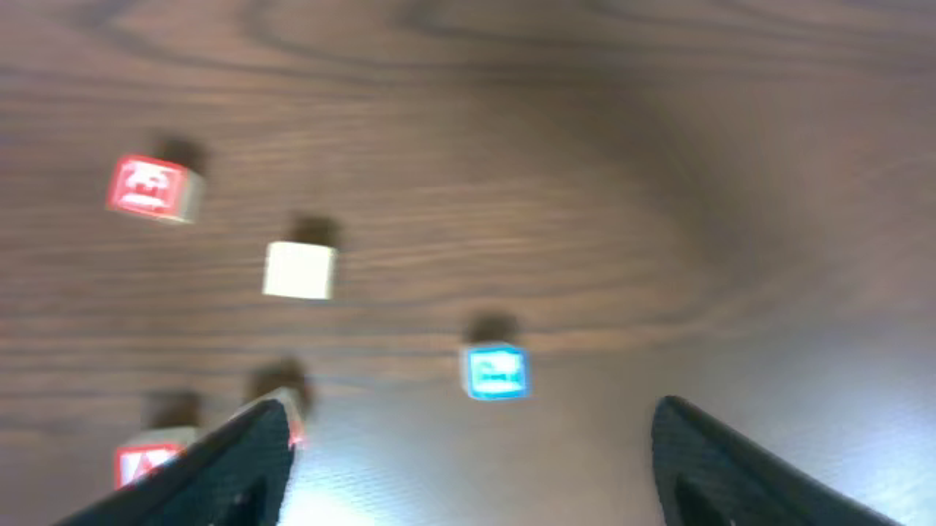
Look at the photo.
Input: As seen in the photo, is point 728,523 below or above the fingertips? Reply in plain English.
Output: In the photo, point 728,523 is below the fingertips.
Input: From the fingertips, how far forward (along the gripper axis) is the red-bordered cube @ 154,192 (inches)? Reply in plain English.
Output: Projected onto the approach axis, the distance from the fingertips to the red-bordered cube @ 154,192 comes to 7.2 inches.
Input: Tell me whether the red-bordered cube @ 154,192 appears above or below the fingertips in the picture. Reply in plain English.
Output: The red-bordered cube @ 154,192 appears above the fingertips in the picture.
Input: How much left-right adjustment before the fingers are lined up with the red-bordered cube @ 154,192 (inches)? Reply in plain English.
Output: The side offset from the fingertips to the red-bordered cube @ 154,192 works out to 6.8 inches to the left.
